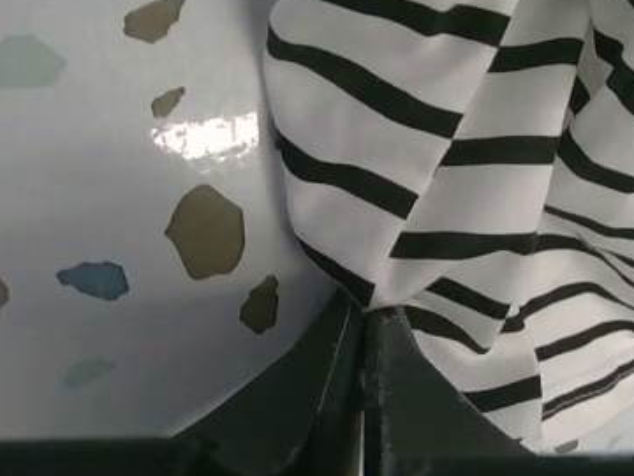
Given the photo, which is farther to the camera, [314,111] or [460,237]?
[460,237]

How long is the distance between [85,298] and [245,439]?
0.058 meters

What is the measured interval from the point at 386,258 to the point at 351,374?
45 millimetres

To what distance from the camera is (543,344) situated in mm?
192

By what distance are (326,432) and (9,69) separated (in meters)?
0.070

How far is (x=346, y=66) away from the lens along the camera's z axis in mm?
122

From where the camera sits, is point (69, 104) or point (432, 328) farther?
point (432, 328)

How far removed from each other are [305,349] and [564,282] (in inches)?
4.08

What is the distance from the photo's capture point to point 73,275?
0.396ft

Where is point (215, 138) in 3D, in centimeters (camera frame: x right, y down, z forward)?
(-1.8, -1.8, 12.4)

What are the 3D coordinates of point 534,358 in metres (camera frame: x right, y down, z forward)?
(0.058, 0.032, 0.179)

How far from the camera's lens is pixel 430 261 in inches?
5.84

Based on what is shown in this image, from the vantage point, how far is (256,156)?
129mm

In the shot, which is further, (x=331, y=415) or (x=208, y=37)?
(x=208, y=37)

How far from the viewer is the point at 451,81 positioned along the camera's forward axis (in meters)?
0.123

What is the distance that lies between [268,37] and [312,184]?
0.029m

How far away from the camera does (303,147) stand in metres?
0.128

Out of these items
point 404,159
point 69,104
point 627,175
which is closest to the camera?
point 69,104

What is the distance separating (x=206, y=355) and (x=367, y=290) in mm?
34

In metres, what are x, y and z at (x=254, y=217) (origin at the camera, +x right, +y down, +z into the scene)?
(-0.012, -0.004, 0.133)

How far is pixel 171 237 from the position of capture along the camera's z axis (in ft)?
0.416

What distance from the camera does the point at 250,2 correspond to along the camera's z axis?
0.384ft

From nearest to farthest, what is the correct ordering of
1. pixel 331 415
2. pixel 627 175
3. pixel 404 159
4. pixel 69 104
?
pixel 331 415
pixel 69 104
pixel 404 159
pixel 627 175
